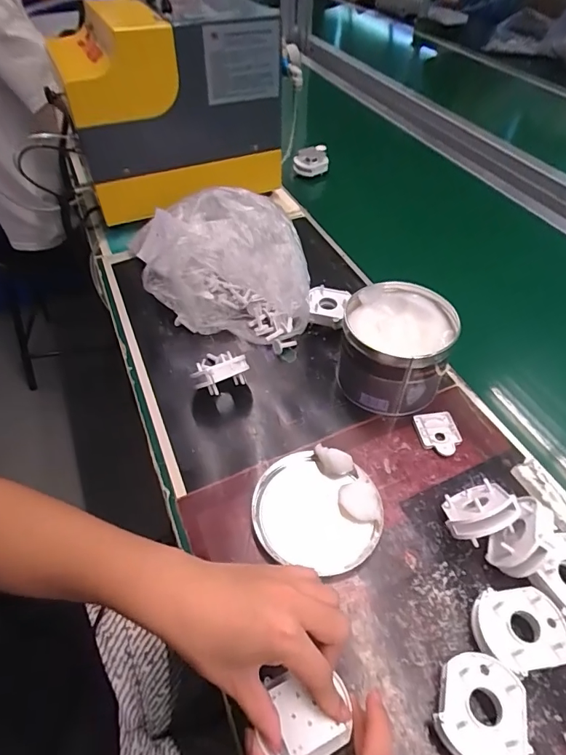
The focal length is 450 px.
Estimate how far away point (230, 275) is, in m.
0.603
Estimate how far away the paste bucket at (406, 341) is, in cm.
55.1
